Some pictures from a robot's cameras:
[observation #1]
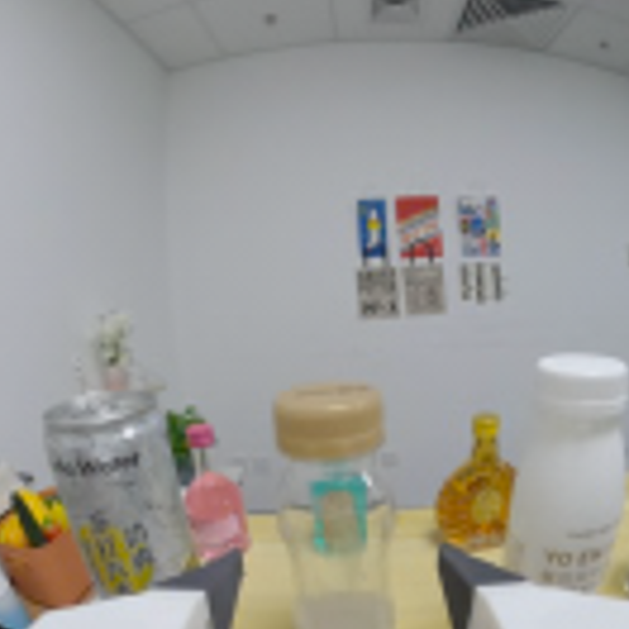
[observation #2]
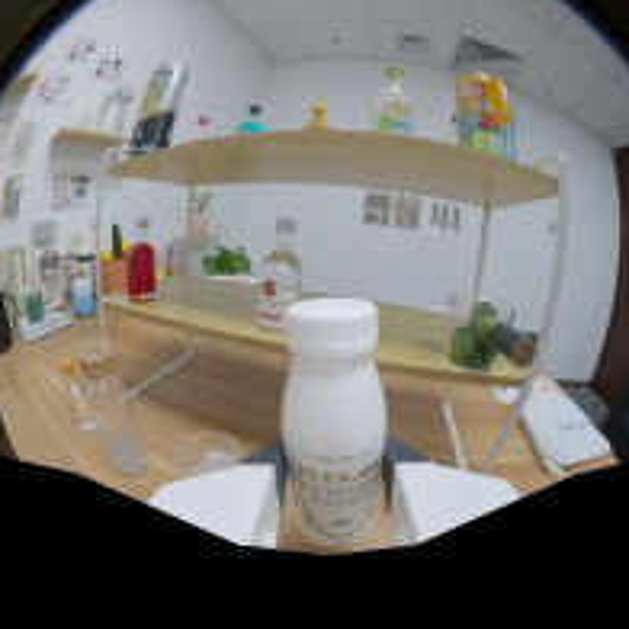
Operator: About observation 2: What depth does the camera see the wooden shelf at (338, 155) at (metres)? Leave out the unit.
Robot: 0.211
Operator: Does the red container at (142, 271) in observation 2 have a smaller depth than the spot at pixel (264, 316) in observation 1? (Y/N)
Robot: Y.
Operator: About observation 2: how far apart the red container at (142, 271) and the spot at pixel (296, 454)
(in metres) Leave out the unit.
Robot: 0.279
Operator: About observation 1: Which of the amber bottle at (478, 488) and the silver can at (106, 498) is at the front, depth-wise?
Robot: silver can
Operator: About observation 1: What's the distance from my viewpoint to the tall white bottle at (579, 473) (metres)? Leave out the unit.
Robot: 0.120
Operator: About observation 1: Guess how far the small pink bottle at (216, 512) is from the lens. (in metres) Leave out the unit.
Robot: 0.252
